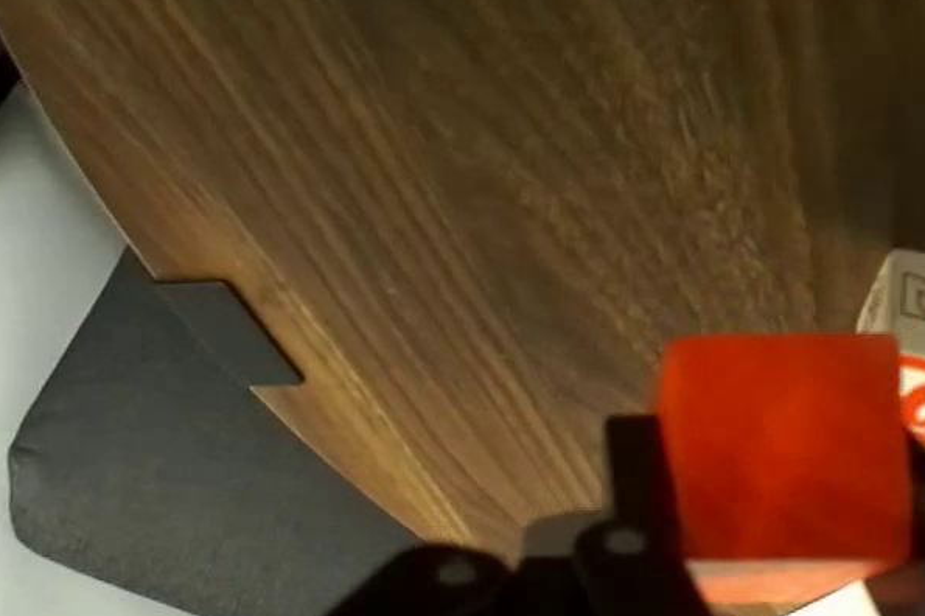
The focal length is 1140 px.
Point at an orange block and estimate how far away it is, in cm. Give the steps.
Pixel: (782, 453)
Edge pixels: (772, 335), (799, 604)
Size in pixels = sqrt((799 - 772)^2 + (604 - 335)^2) = 270 px
Physical size ≈ 3.9 cm
Distance = focal length * physical size / size in pixels = 1140 * 3.9 / 270 = 16.5 cm
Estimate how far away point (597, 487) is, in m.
0.389
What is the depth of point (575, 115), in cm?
25.3
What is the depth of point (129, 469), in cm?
133.2
